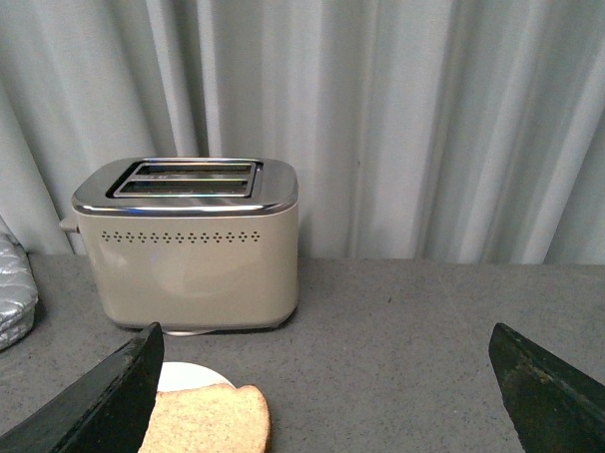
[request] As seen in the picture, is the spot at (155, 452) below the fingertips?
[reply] yes
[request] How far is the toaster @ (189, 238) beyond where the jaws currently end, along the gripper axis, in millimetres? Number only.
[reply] 294
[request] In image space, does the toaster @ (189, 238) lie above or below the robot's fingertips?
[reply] above
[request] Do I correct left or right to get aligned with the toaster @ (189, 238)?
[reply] left
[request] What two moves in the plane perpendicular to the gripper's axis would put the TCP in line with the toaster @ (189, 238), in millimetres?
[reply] 112 to the left / 137 down
